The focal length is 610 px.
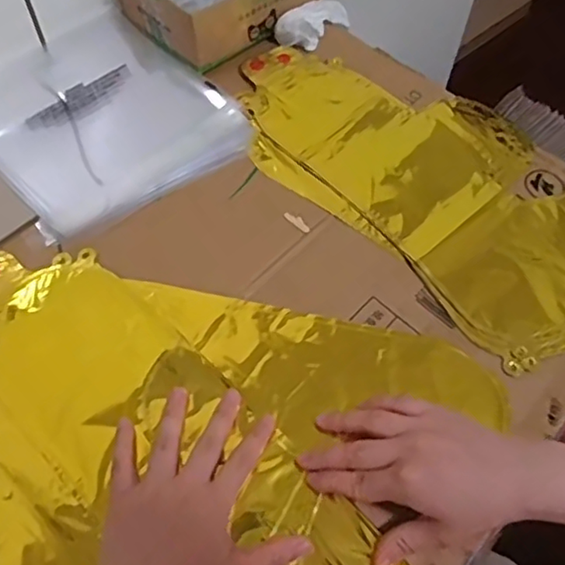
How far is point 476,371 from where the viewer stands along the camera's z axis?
0.476 m

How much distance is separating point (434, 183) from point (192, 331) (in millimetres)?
258

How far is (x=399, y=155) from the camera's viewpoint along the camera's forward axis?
57.2cm

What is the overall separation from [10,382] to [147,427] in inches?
4.21

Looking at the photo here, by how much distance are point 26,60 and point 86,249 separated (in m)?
0.245

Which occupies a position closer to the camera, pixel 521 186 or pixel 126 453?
pixel 126 453

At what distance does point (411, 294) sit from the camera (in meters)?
0.510

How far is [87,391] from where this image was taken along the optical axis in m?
0.458

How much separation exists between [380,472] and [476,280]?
0.194m

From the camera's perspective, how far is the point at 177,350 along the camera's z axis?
18.63 inches

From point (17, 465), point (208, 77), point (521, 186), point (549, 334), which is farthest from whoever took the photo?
point (208, 77)

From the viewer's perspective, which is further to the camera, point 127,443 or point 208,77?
point 208,77

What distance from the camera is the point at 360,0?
1509 millimetres

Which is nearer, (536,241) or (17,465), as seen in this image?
(17,465)

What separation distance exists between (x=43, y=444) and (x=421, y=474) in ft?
0.844

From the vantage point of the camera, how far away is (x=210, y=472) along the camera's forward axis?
1.389 ft

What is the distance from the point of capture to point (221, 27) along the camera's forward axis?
0.597 metres

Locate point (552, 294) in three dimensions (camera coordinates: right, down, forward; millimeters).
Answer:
(231, 10, 518)

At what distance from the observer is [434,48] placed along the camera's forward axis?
1558 millimetres

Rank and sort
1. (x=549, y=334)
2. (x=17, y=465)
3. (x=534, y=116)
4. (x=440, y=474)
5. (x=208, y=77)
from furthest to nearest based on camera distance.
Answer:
(x=534, y=116), (x=208, y=77), (x=549, y=334), (x=17, y=465), (x=440, y=474)

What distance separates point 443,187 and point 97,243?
312 mm

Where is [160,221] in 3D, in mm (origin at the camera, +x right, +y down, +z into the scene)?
(-107, -54, 542)

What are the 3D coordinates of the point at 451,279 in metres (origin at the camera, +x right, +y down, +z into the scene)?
(0.143, -0.003, 0.514)
